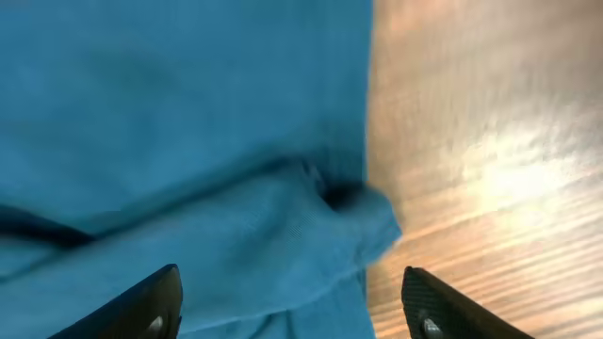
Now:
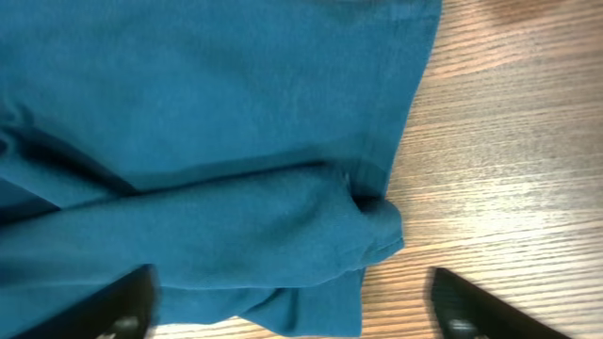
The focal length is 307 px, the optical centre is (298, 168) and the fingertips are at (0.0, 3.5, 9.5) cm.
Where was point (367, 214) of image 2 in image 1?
[343, 211]
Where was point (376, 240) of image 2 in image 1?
[365, 237]
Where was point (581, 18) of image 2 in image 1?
out of view
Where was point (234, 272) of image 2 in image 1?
[215, 307]
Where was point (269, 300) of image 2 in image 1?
[263, 328]
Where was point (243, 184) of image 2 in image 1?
[198, 205]
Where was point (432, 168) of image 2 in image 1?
[413, 137]
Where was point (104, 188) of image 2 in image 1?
[48, 244]
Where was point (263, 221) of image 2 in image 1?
[230, 243]
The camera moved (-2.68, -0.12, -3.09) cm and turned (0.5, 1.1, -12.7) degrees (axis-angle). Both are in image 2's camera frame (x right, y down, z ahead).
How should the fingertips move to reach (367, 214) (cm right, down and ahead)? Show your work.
In image 1: (343, 211)
Lens distortion: small
Without the rotation = (343, 211) rotated by (-0.5, -1.1, 12.7) degrees = (326, 222)
Disparity in x = 326 - 367 = -41 px
Pixels from centre = 326 - 298 = 28 px
Depth = (focal length * move right - pixels from centre * move ahead) / disparity = (307 * (-2.68) - 28 * (-3.09)) / (-41) = (-822.76 - (-86.52)) / (-41) = -736.24 / (-41) = 18.0 cm
Right of the camera = (x - centre x) * depth / focal length = (367 - 298) * 18.0 / 307 = 4.0 cm
Down from the camera = (y - centre y) * depth / focal length = (214 - 168) * 18.0 / 307 = 2.7 cm
From the fingertips = (right, down, depth) - fingertips = (4.0, 2.7, 18.0) - (0.0, 3.5, 9.5) = (4.0, -0.8, 8.5) cm
If I closed now, would that point be between the fingertips? no
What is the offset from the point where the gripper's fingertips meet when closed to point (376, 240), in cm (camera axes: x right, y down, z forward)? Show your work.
In image 1: (365, 237)
Lens distortion: small
Without the rotation = (365, 237) rotated by (-0.5, -1.1, 12.7) degrees = (342, 252)
Disparity in x = 342 - 376 = -34 px
Pixels from centre = 342 - 298 = 44 px
Depth = (focal length * move right - pixels from centre * move ahead) / disparity = (307 * (-2.68) - 44 * (-3.09)) / (-34) = (-822.76 - (-135.96)) / (-34) = -686.8 / (-34) = 20.2 cm
Right of the camera = (x - centre x) * depth / focal length = (376 - 298) * 20.2 / 307 = 5.1 cm
Down from the camera = (y - centre y) * depth / focal length = (240 - 168) * 20.2 / 307 = 4.7 cm
From the fingertips = (right, down, depth) - fingertips = (5.1, 4.7, 20.2) - (0.0, 3.5, 9.5) = (5.1, 1.2, 10.7) cm
If I closed now, would that point be between the fingertips? no
